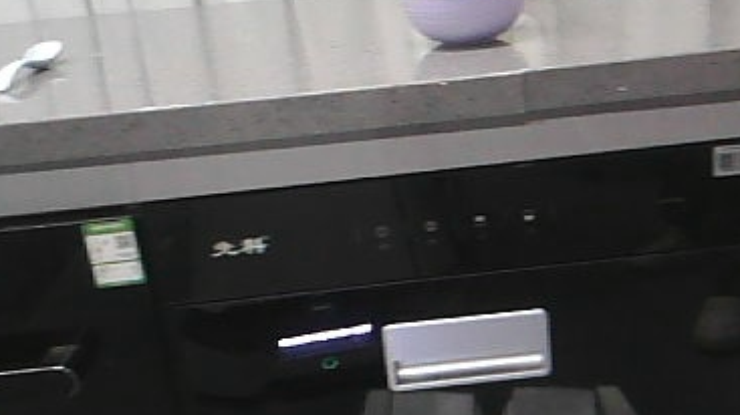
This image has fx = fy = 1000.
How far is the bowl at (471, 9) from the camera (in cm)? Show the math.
Actual span ≈ 11.7 cm
Edges: (408, 15), (522, 5)
Apparent span = sqrt((522 - 408)^2 + (15 - 5)^2) = 114 px
Distance = focal length * actual span / apparent span = 1000 * 11.7 / 114 = 102.6 cm
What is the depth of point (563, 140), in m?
0.943
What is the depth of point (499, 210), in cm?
96.7
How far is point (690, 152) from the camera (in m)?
0.958
